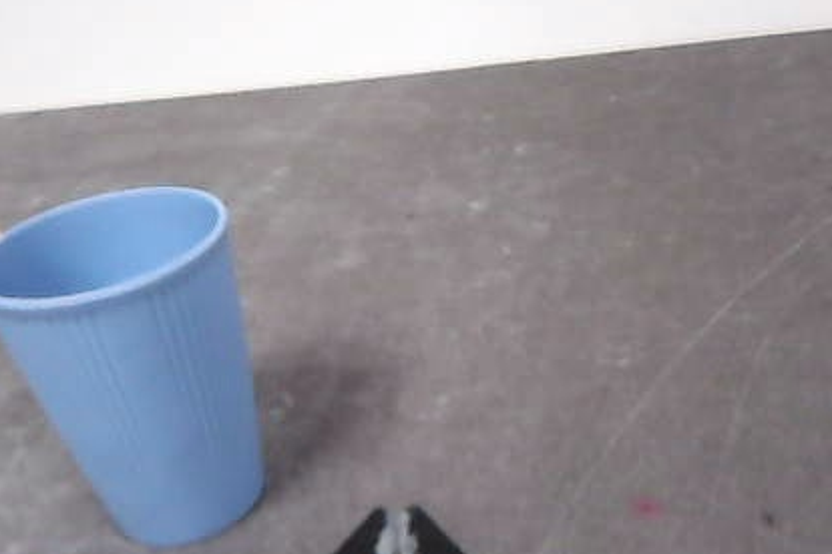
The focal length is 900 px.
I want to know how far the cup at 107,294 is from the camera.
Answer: 0.255 m
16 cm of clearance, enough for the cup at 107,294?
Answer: yes
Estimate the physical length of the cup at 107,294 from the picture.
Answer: 0.123 m
